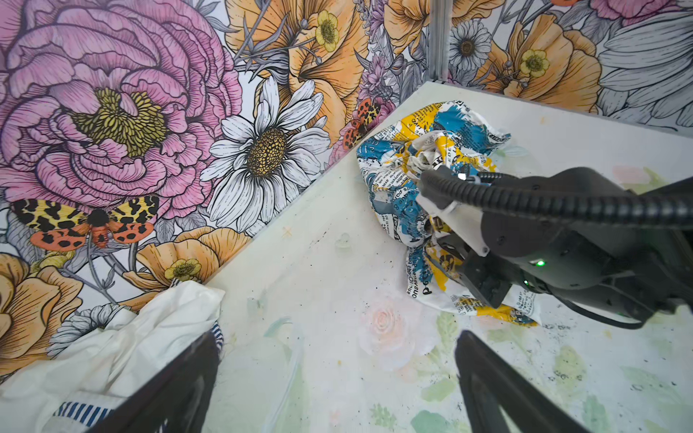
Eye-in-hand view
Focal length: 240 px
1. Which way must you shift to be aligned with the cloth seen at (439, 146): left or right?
right
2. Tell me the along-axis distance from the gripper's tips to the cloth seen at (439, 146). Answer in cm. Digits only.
33.8
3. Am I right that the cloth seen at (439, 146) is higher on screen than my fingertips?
yes
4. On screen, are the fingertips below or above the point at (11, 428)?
above
